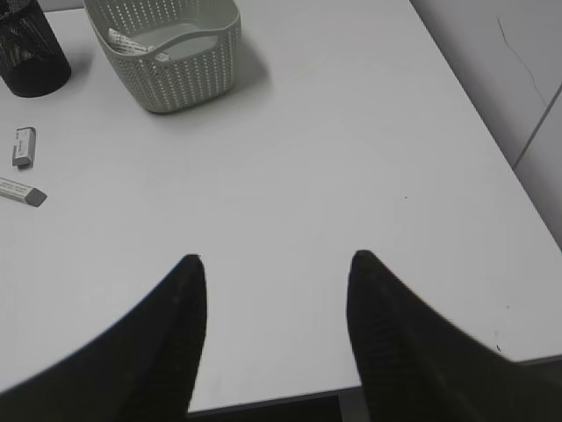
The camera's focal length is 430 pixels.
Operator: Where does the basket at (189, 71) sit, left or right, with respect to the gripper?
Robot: left
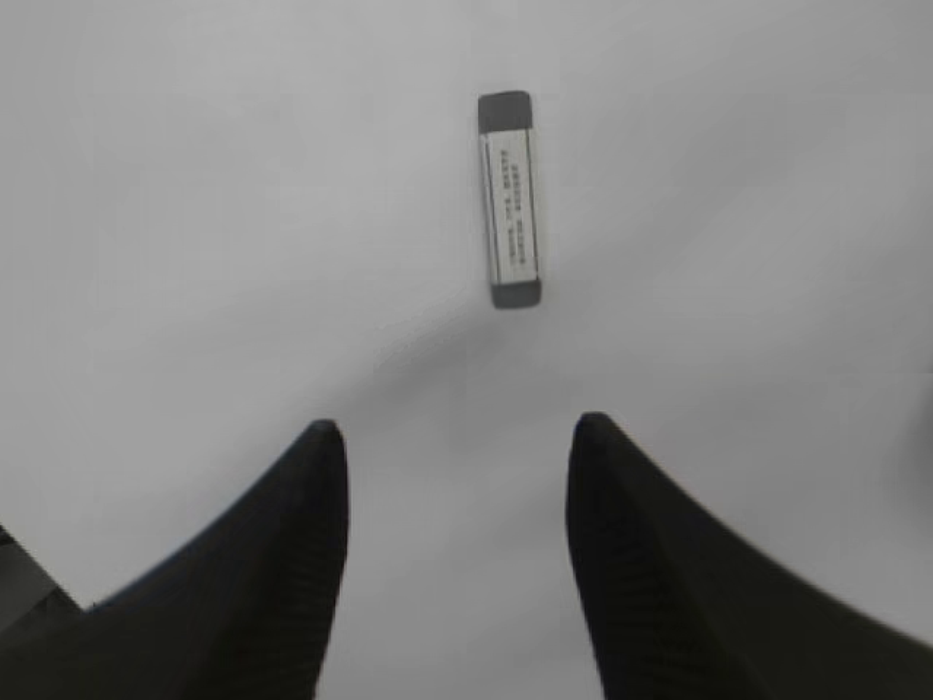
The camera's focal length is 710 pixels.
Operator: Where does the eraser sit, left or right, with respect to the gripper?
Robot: right
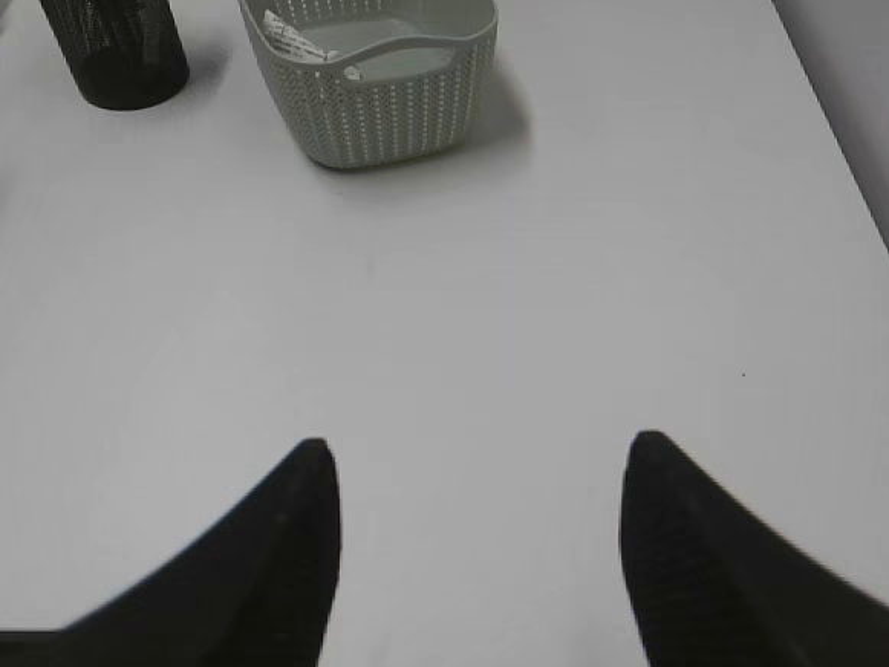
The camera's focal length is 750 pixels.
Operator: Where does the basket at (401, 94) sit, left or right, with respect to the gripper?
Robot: left
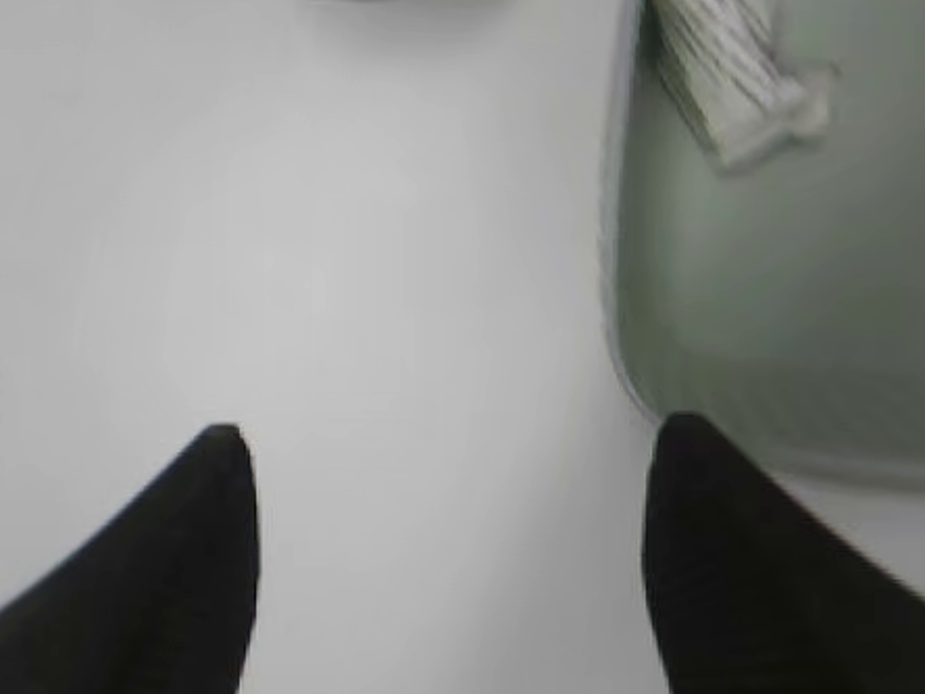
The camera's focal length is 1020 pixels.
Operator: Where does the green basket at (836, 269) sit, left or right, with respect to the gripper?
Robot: right
